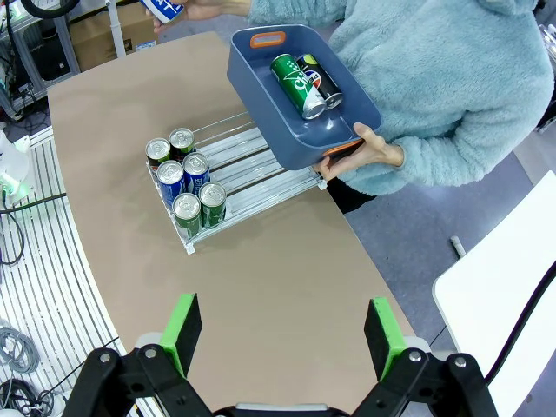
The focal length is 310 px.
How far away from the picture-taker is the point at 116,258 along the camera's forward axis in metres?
0.62

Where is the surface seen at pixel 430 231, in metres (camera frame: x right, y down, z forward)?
(1.006, 0.103, 1.890)

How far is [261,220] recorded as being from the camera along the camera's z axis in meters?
0.72

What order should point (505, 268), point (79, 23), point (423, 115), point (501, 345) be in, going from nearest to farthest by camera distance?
1. point (423, 115)
2. point (501, 345)
3. point (505, 268)
4. point (79, 23)

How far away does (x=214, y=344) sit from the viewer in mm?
599

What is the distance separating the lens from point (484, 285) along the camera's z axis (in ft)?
2.59

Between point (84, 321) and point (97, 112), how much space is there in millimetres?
564

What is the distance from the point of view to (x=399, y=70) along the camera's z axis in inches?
20.10

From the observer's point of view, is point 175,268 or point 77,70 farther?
point 77,70

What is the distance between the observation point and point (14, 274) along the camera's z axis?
654 mm

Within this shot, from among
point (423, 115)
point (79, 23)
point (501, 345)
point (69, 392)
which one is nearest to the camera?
point (423, 115)

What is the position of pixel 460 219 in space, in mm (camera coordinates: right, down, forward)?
(1305, 25, 1977)

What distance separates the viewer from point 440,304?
743 mm

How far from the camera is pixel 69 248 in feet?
2.35

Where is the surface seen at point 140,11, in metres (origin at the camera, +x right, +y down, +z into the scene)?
(-0.903, -1.344, 1.609)

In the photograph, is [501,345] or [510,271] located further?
[510,271]

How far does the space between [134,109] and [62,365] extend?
71.6 centimetres

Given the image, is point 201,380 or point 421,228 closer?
point 201,380

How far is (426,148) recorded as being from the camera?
21.59 inches

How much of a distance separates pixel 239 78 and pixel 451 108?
397 millimetres

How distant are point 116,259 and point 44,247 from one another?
0.31 m

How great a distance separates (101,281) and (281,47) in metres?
0.63

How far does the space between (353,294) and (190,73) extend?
0.76 metres
